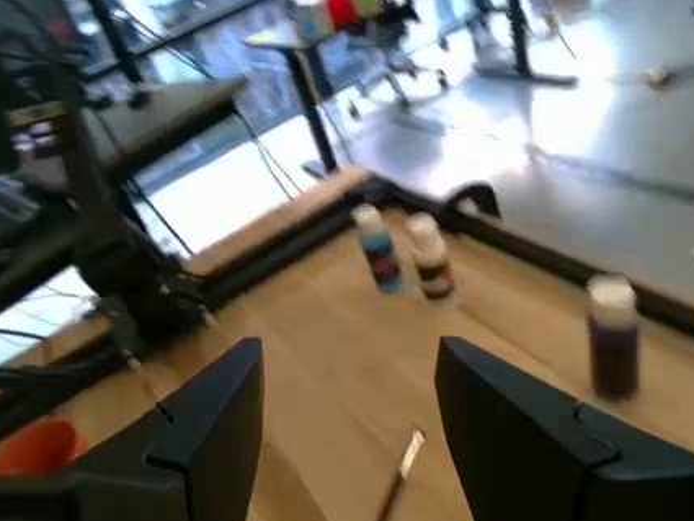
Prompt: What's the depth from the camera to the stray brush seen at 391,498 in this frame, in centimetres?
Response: 40.7 centimetres

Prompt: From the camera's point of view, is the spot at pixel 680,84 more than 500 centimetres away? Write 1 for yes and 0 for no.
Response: 0

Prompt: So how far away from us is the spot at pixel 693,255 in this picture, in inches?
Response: 67.3 inches

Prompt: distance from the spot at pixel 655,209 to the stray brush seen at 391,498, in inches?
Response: 74.5 inches

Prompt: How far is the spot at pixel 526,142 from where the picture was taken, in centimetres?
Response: 263.0 centimetres

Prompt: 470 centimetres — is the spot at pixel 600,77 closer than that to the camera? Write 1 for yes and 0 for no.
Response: 1

